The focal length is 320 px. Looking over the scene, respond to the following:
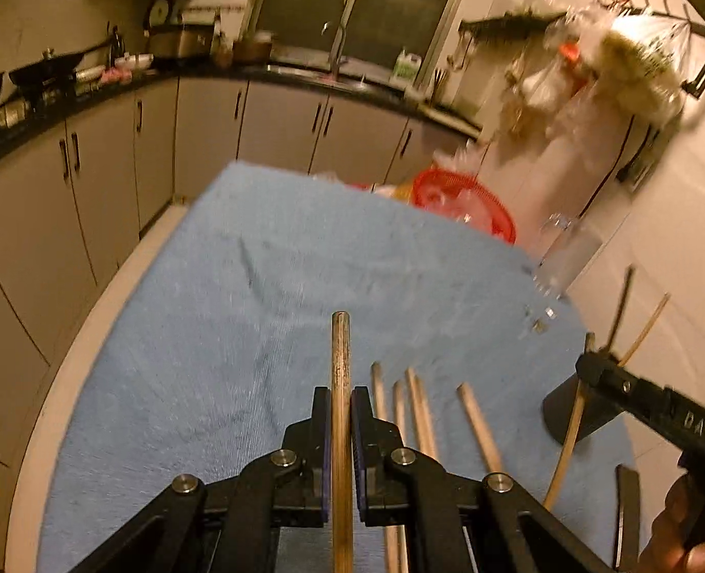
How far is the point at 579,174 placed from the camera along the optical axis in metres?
0.677

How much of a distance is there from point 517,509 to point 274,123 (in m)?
1.522

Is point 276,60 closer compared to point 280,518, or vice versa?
point 280,518

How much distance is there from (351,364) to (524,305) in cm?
33.9

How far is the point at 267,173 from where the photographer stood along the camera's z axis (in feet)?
1.626

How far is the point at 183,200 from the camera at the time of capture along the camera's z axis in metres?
1.528

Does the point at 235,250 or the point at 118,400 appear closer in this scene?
the point at 118,400

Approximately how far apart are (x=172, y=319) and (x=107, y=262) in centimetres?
111.0

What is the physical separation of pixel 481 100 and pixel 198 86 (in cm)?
133.6

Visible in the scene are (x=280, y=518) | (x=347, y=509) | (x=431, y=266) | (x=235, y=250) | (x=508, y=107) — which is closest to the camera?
(x=280, y=518)

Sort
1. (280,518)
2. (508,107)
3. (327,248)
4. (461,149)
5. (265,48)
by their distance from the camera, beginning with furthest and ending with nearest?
(265,48)
(461,149)
(508,107)
(327,248)
(280,518)

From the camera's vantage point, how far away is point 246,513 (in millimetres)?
52

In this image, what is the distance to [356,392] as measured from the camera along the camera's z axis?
0.113 metres

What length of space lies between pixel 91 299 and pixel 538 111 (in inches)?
68.10

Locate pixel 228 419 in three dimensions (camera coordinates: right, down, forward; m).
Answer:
(-0.090, 0.096, 0.202)

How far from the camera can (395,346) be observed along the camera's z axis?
1.009 ft

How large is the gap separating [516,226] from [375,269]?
0.795 metres

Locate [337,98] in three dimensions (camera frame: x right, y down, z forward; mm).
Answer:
(-55, -832, 1213)

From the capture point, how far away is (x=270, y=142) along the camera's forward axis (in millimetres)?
1347

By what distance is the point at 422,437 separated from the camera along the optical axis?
23.8 centimetres

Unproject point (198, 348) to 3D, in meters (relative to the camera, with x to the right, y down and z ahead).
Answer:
(-0.127, 0.049, 0.235)

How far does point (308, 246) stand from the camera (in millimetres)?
379

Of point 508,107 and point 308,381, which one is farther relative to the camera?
point 508,107
